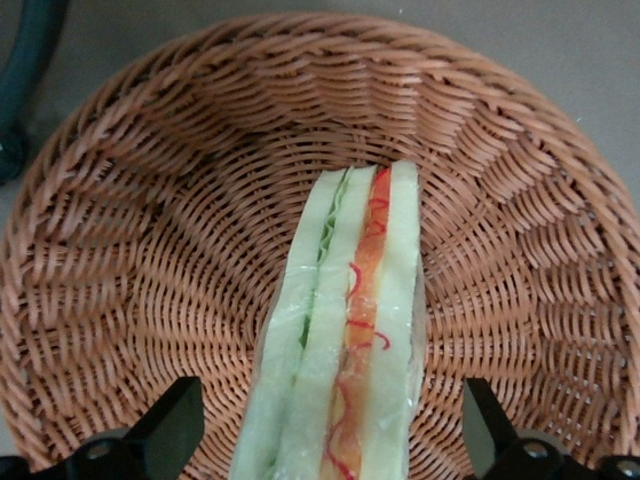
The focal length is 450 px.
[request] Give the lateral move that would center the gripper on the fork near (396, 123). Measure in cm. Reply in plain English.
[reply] This image doesn't seem to have a fork in it.
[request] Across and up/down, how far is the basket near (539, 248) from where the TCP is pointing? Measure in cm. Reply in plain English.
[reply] Go 9.2 cm to the right and 4.2 cm up.
